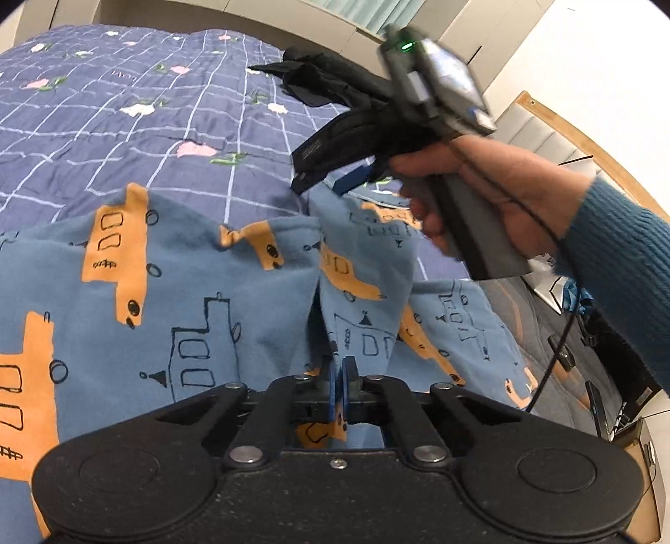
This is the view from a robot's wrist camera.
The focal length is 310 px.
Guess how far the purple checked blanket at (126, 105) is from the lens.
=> about 28.4 centimeters
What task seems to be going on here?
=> Someone seems to be handling or folding a piece of blue printed fabric on a bed using hand-held grippers.
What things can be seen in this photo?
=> A patterned fabric item, a checked bed cover, a dark cloth, a hand holding a device with a cable, a headboard, and a black gripper.
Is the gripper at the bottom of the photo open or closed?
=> It looks closed, with its jaws close together at the fabric.
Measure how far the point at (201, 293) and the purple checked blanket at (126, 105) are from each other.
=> about 32.9 centimeters
